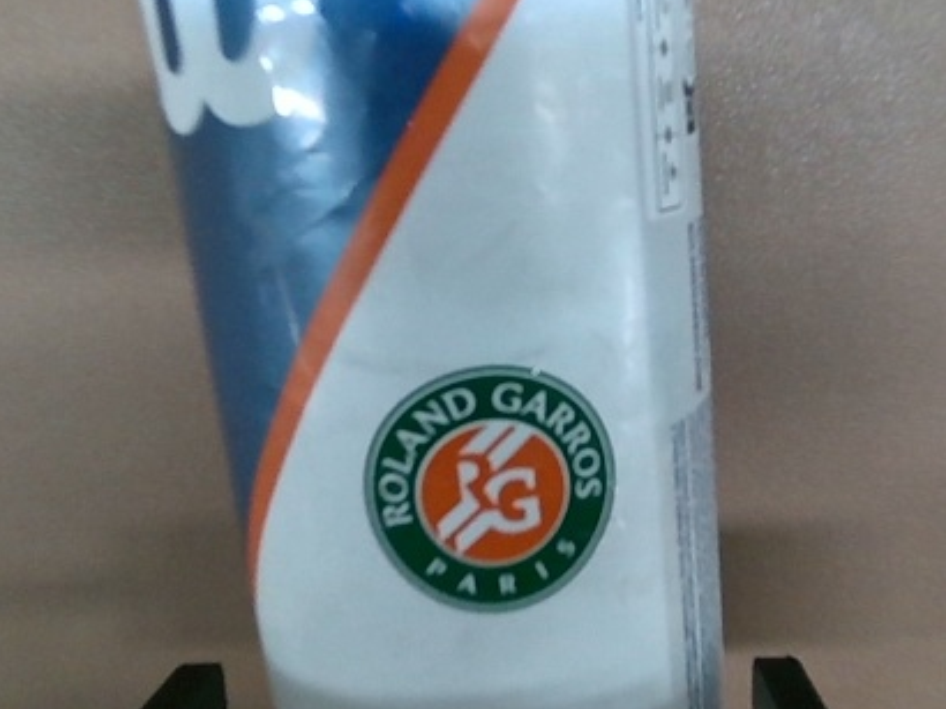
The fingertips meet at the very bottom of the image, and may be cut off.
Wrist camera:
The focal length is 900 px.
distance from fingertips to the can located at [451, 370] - 3.3 in
